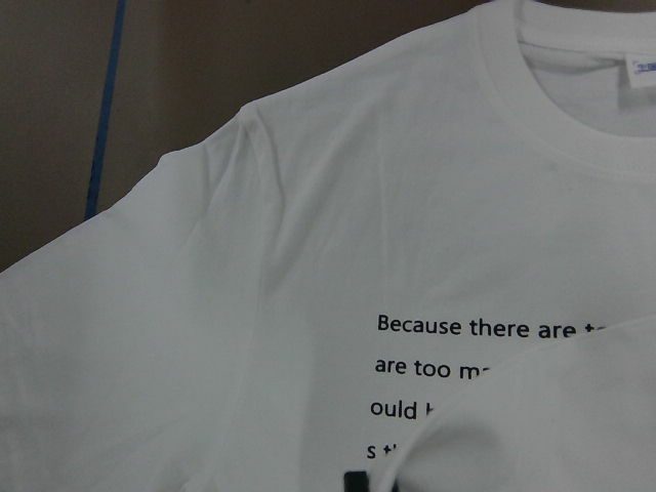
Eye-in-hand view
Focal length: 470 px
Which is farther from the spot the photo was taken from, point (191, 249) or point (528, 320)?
point (191, 249)

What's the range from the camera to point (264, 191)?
about 309 millimeters

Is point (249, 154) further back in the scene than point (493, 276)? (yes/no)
yes

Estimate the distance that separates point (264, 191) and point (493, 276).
about 150 millimeters

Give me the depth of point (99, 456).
about 304 millimeters

